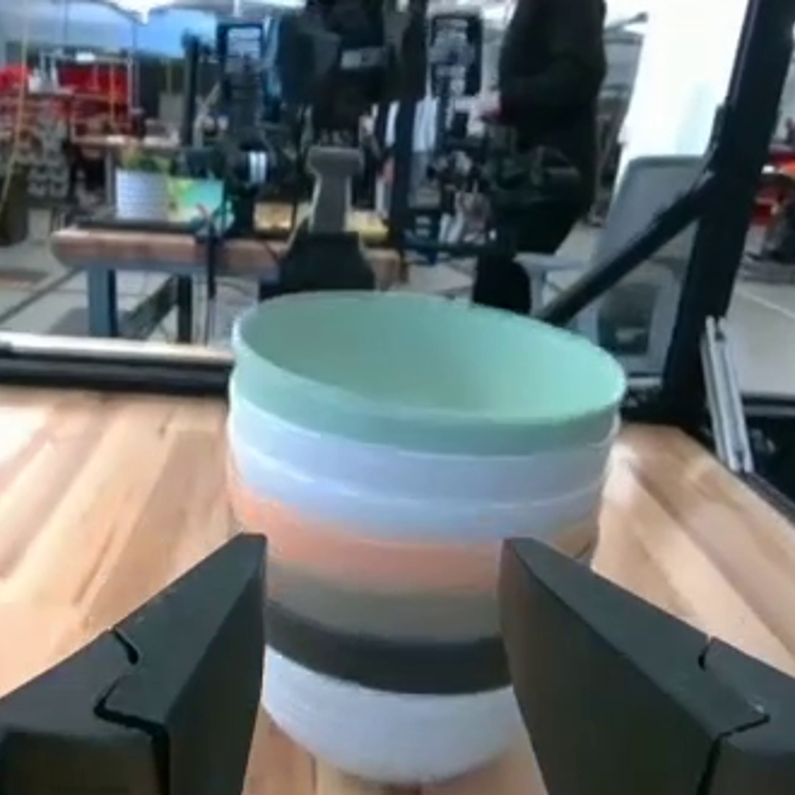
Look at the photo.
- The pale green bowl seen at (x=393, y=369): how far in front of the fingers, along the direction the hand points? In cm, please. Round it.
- 26 centimeters
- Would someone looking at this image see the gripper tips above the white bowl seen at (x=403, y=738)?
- yep
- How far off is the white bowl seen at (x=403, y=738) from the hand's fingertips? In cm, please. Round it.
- 20 centimeters
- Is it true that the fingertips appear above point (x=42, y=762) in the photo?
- yep
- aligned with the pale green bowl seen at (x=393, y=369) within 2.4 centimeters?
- nope
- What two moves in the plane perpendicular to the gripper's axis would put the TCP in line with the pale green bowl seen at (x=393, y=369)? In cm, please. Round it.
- right: 2 centimeters / down: 4 centimeters
